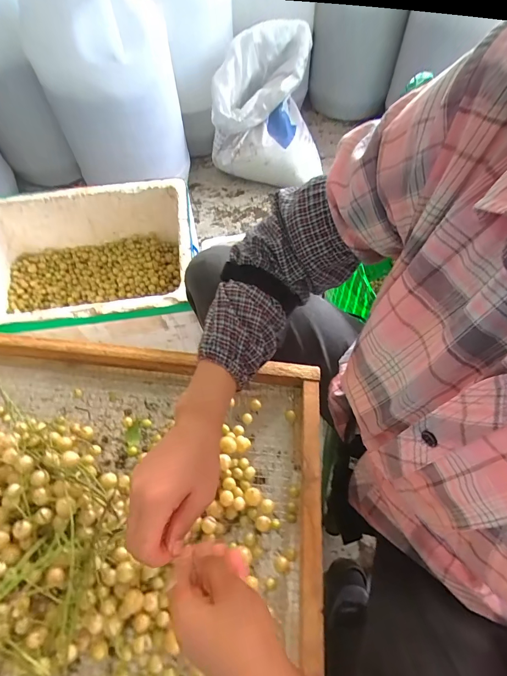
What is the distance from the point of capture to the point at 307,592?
35.6cm

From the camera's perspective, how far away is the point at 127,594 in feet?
1.202

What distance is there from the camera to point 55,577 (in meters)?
0.340

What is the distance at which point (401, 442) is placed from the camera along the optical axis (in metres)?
0.276

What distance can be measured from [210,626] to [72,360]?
39.0cm

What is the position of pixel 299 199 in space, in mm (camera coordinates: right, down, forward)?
(44, -132, 334)

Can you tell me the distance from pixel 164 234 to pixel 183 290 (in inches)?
13.31

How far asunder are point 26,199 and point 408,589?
0.998 metres

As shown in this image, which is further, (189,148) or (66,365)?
(189,148)

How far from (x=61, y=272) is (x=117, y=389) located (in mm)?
519

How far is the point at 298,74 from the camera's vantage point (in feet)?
3.487

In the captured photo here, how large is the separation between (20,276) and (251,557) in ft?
2.830

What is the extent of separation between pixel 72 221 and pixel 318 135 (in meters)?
1.045

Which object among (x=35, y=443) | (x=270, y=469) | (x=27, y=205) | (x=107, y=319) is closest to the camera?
(x=35, y=443)

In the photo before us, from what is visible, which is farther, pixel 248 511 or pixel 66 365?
pixel 66 365

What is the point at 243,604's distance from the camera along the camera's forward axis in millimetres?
262

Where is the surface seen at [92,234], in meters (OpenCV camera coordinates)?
(-0.418, -0.268, 0.911)

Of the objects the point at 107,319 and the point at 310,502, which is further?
the point at 107,319

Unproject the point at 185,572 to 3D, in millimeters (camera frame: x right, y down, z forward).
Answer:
(-63, 218, 327)

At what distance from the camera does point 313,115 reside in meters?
1.393

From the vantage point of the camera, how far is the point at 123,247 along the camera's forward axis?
918mm

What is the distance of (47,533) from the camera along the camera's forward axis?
1.268ft

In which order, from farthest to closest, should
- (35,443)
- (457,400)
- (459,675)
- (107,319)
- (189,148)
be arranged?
(189,148) → (107,319) → (35,443) → (459,675) → (457,400)
